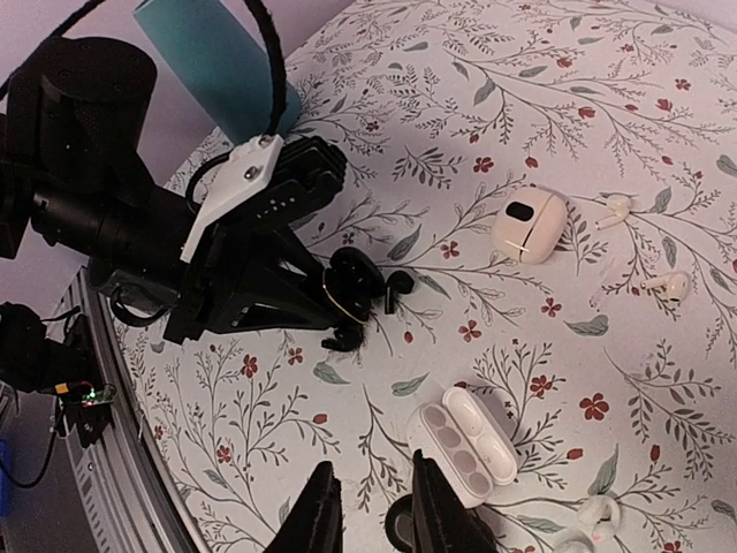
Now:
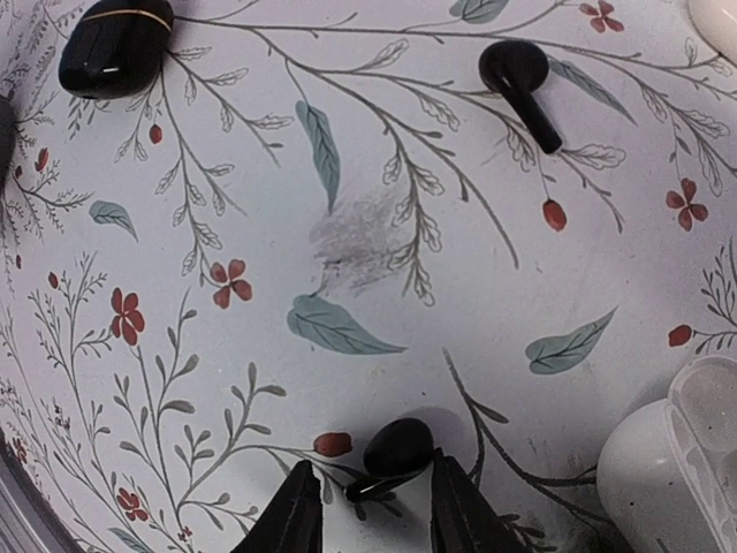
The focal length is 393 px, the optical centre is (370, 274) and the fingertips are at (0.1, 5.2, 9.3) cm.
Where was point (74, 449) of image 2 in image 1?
[200, 428]
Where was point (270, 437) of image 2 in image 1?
[298, 415]
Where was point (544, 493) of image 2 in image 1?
[396, 448]
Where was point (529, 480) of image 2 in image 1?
[390, 441]
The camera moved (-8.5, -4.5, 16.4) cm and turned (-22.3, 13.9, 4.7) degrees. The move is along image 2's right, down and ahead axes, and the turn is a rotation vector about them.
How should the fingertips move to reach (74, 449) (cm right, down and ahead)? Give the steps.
Same point in image 1: (200, 428)
Lens distortion: too large to triangulate
Estimated depth: about 12.4 cm
Right of the camera: about -12.7 cm
Down from the camera: about 7.6 cm
Offset = (right, down, depth) - fingertips = (-12.7, 7.6, 12.4) - (0.1, 5.2, 9.3) = (-12.8, 2.4, 3.1) cm
Is that point where the fingertips would close? no
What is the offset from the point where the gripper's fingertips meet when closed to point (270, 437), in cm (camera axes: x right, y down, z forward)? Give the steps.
Same point in image 1: (298, 415)
Lens distortion: noticeable, but triangulation still works here
Without the rotation = (298, 415) rotated by (22.3, -13.9, -4.7) degrees = (206, 269)
Shift in y = 269 - 437 = -168 px
Pixels from centre = 269 - 274 = -5 px
Depth = (focal length * move down - pixels from centre * move ahead) / shift = (393 * (-4.5) - (-5) * 16.4) / (-168) = (-1768.5 - (-82)) / (-168) = -1686.5 / (-168) = 10.0 cm
Right of the camera: about -2.8 cm
Down from the camera: about 4.5 cm
Offset = (right, down, depth) - fingertips = (-2.8, 4.5, 10.0) - (0.1, 5.2, 9.3) = (-2.9, -0.7, 0.7) cm
Is that point where the fingertips would close? maybe
